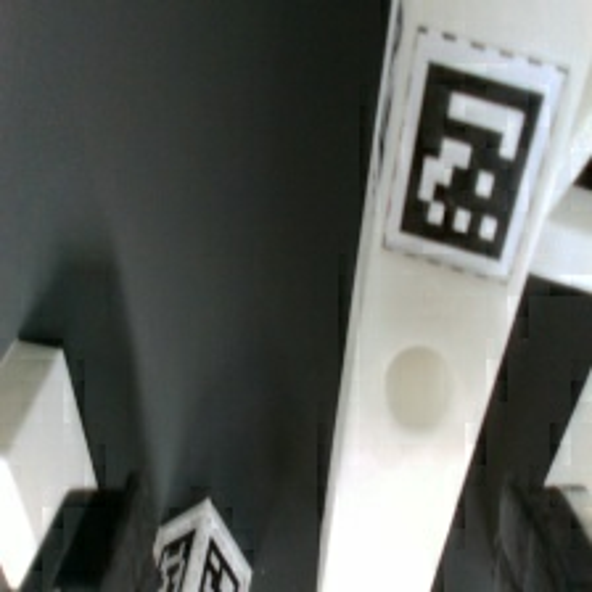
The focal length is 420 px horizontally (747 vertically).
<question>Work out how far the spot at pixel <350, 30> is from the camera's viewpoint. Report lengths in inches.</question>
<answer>Estimated at 4.1 inches.</answer>
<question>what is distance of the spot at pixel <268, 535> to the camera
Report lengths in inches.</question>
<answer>Its depth is about 7.0 inches.</answer>
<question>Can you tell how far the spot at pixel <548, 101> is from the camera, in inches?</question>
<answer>2.9 inches.</answer>
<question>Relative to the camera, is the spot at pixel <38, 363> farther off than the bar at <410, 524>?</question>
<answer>Yes.</answer>
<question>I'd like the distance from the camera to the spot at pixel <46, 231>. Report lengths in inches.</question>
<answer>Maybe 5.6 inches.</answer>
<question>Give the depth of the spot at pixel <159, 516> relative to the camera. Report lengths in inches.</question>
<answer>Roughly 7.3 inches from the viewpoint.</answer>
